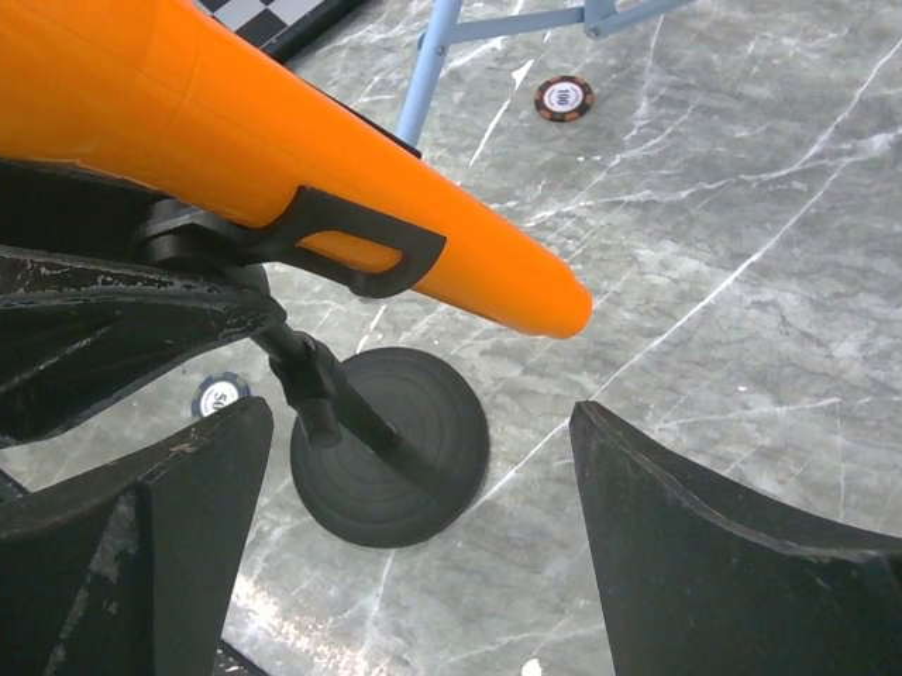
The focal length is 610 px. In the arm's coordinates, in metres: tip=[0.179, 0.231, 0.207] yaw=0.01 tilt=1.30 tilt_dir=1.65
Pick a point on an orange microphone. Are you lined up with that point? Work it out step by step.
Orange microphone: pixel (106, 85)
Spot straight below the gripper: (518, 519)
Gap right in the image ≈ -0.026 m
Gap up in the image ≈ 0.029 m
Image right, in the arm's axes = (cos(yaw), sin(yaw)) = (cos(0.01), sin(0.01)) = (1.000, 0.010)
Image up, in the arm's axes = (-sin(yaw), cos(yaw)) = (-0.010, 1.000)
Move = gap right * image right + gap up * image up = -0.026 * (1.000, 0.010) + 0.029 * (-0.010, 1.000) = (-0.026, 0.029) m
Goal = tip + move = (0.179, 0.231) + (-0.026, 0.029) = (0.153, 0.260) m
Length of the move = sqrt((-0.026)^2 + 0.029^2) = 0.039 m
Lined up (within 0.02 m)? 0.039 >= 0.02, so no
